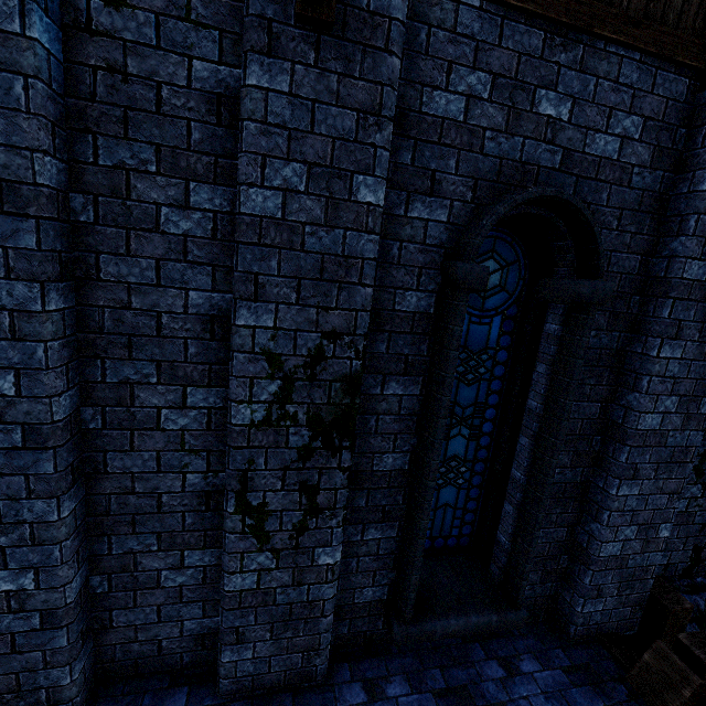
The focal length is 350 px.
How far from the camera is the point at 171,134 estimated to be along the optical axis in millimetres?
2375

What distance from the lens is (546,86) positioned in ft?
9.33

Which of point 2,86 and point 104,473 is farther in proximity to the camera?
point 104,473

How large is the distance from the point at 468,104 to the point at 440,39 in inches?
18.7

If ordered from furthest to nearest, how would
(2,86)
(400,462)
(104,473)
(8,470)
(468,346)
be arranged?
(468,346) > (400,462) > (104,473) > (8,470) > (2,86)

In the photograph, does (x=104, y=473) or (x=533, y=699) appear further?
(x=533, y=699)

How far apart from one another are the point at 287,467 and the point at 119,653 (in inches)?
95.2

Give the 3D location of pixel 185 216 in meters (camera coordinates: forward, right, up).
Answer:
(2.50, -1.19, 0.97)

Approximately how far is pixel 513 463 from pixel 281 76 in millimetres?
3980

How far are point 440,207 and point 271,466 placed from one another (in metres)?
2.47

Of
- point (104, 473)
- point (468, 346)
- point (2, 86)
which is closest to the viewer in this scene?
point (2, 86)

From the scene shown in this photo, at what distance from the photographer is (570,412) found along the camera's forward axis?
10.8ft

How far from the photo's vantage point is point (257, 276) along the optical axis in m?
2.42

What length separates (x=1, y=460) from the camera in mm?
2338

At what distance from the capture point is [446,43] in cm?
261

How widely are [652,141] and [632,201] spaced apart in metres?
0.51

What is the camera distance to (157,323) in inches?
103

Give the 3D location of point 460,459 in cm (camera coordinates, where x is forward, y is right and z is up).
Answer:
(404, 123, -122)

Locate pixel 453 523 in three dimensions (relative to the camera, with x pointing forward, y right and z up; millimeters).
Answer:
(4230, 1210, -2043)

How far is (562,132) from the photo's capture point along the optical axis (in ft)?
9.71

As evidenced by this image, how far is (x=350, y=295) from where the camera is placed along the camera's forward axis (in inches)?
102

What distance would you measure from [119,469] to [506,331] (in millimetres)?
3821
